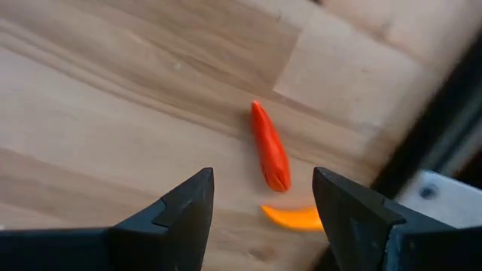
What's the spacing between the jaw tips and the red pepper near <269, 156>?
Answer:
36 mm
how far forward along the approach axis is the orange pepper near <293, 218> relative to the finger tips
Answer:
39 mm
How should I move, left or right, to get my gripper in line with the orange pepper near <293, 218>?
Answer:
right
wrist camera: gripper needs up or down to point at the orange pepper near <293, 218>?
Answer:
down
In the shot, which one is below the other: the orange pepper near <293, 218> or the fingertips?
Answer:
the orange pepper near <293, 218>
